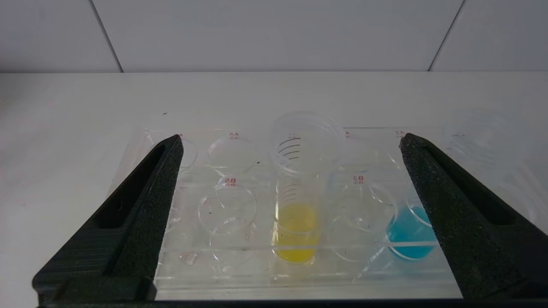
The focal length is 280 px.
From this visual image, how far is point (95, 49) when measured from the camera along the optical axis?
333mm

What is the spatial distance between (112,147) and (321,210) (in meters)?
0.210

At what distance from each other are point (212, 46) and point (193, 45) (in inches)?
0.91

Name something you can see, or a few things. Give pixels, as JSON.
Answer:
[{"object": "clear tube rack", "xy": [240, 257]}]

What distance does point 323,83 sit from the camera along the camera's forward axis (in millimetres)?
345

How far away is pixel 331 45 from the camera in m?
0.340

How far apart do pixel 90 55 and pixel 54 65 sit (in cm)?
5.3

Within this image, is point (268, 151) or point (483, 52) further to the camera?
point (483, 52)

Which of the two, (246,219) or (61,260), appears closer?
(61,260)

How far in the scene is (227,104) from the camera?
0.316 metres

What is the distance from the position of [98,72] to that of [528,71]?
22.75 inches

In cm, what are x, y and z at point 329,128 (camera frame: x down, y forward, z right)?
(-2.5, 29.3, 6.1)

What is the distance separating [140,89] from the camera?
33.1cm

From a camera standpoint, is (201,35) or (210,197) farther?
(201,35)

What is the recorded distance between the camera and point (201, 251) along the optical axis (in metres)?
0.201

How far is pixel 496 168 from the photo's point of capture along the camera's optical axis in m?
0.263

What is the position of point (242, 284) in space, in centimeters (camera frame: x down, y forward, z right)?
(9.2, 19.1, -2.0)

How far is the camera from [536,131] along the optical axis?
0.975 ft
